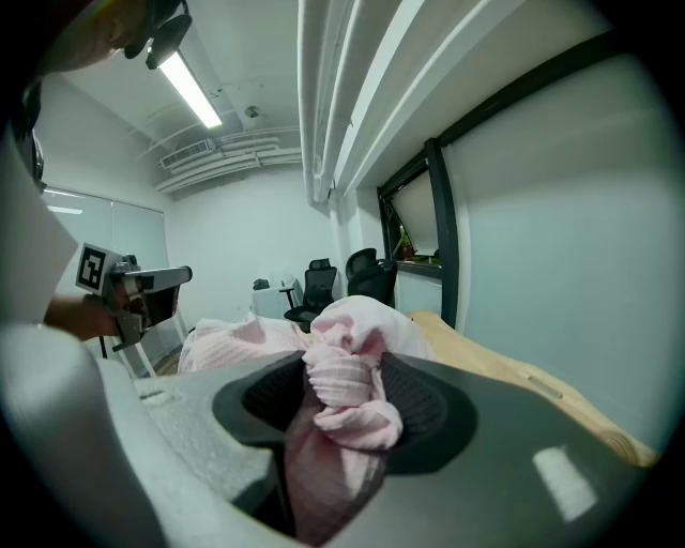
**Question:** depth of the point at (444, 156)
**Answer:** 2.7 feet

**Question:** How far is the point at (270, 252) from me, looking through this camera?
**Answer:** 9.0 feet

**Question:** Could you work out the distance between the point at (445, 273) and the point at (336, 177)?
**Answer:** 6.1 feet

